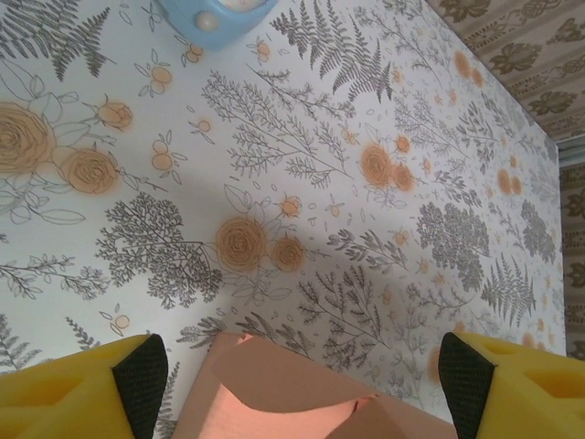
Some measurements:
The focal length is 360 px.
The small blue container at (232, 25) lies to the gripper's left.
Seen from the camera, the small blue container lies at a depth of 23.1 centimetres.
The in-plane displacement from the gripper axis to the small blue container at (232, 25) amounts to 4.4 centimetres left and 8.5 centimetres up.
